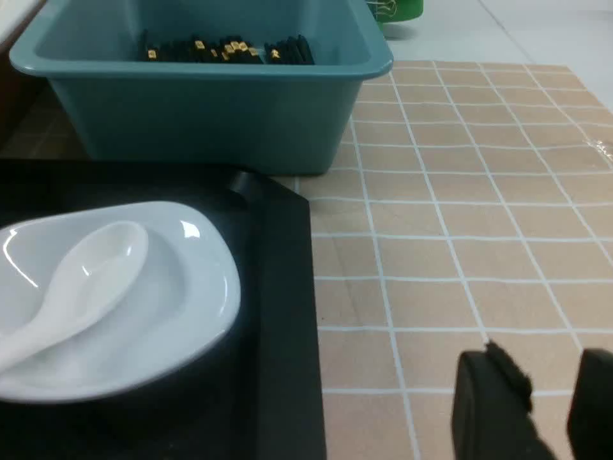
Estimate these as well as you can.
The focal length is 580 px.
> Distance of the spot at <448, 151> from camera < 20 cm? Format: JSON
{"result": false}
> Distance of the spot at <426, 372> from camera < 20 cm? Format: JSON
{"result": false}
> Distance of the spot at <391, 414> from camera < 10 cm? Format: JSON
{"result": false}
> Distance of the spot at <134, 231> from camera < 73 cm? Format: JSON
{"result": true}
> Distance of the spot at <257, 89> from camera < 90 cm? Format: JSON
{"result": true}
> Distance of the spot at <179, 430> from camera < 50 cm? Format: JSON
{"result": true}
